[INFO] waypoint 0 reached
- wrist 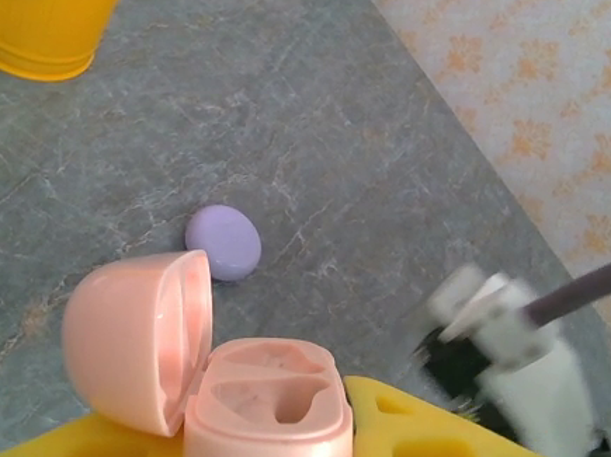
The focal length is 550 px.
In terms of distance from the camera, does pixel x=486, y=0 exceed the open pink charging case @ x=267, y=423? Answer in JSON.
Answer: {"answer": true}
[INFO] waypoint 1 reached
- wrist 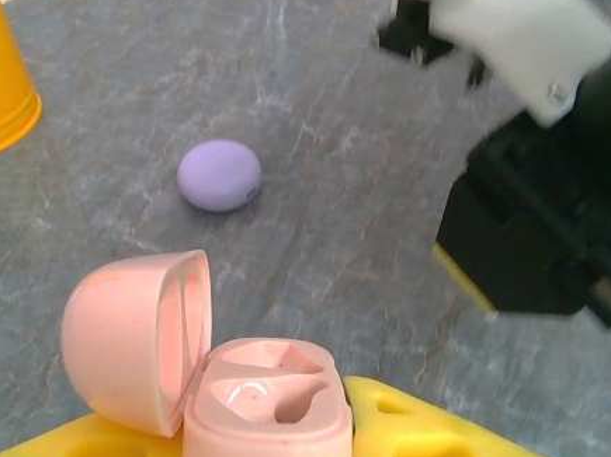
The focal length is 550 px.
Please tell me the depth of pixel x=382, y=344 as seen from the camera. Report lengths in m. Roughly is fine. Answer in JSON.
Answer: {"answer_m": 0.27}
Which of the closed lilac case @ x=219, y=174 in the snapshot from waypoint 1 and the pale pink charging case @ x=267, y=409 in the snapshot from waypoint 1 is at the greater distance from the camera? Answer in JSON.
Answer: {"answer": "closed lilac case"}
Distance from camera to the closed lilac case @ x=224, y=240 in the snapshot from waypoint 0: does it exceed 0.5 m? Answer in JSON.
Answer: {"answer": false}
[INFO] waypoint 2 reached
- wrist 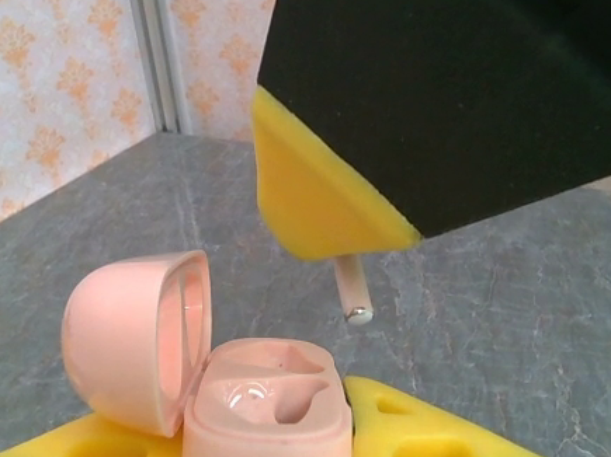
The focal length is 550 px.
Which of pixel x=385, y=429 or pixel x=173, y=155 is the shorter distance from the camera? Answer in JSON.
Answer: {"answer": "pixel x=385, y=429"}
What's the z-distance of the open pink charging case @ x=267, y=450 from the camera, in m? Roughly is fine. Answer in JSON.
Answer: {"answer_m": 0.06}
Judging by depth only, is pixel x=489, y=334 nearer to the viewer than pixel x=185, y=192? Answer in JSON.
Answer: {"answer": true}
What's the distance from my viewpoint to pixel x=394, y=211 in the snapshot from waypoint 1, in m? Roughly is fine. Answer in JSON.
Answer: {"answer_m": 0.32}
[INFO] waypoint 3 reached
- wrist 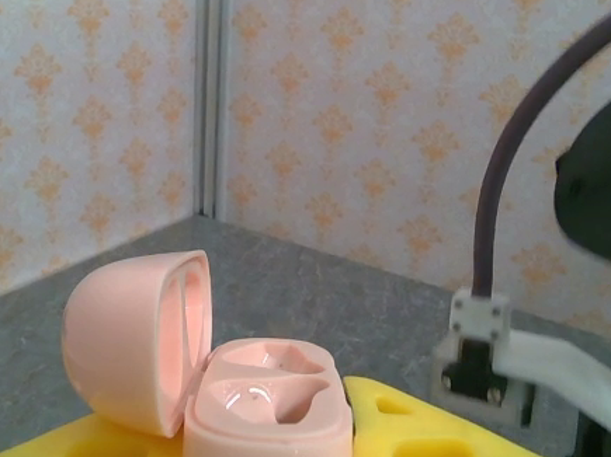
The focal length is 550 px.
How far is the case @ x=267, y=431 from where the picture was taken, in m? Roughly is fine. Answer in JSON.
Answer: {"answer_m": 0.06}
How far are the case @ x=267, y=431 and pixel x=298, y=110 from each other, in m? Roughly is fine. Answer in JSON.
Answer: {"answer_m": 0.73}
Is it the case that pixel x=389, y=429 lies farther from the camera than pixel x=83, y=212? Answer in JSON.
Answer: {"answer": false}
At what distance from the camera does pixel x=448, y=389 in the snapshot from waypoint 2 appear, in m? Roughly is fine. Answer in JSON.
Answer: {"answer_m": 0.34}
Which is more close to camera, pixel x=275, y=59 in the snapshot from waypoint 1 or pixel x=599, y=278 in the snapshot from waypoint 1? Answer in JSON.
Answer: {"answer": "pixel x=599, y=278 in the snapshot from waypoint 1"}
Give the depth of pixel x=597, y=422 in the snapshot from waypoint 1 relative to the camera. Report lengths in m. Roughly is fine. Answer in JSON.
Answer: {"answer_m": 0.24}
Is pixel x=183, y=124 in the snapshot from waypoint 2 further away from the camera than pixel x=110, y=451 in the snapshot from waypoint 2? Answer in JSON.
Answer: {"answer": true}
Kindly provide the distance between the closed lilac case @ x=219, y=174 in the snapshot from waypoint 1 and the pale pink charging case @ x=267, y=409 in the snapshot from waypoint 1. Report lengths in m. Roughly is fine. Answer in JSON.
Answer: {"answer_m": 0.25}
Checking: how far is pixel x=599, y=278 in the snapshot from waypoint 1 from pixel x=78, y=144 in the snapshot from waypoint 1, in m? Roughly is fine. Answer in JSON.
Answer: {"answer_m": 0.31}
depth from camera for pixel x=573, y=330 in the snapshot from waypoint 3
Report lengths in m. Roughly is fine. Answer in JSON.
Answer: {"answer_m": 0.61}
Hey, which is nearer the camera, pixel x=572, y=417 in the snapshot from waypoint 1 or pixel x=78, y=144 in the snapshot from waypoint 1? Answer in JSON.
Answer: {"answer": "pixel x=572, y=417 in the snapshot from waypoint 1"}
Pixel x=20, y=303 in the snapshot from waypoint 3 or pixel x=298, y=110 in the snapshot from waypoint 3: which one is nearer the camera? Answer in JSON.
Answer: {"answer": "pixel x=20, y=303 in the snapshot from waypoint 3"}
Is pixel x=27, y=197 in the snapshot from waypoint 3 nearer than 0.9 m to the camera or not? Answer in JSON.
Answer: {"answer": true}
